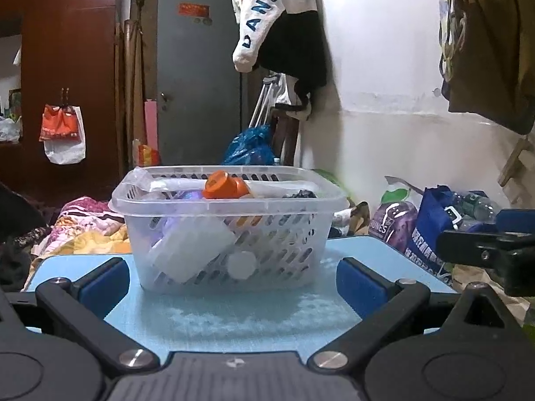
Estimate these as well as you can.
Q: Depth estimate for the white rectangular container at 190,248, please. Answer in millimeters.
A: It's roughly 380 mm from the lens.
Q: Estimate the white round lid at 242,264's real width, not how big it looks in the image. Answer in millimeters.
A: roughly 39 mm
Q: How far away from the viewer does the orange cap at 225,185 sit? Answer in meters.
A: The depth is 0.384 m.
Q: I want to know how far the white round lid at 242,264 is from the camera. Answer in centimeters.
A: The white round lid at 242,264 sits about 39.9 cm away.
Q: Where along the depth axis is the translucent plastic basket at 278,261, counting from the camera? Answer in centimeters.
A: 40.1 cm or so.
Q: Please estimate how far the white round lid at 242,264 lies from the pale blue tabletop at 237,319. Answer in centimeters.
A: The distance is about 7.1 cm.
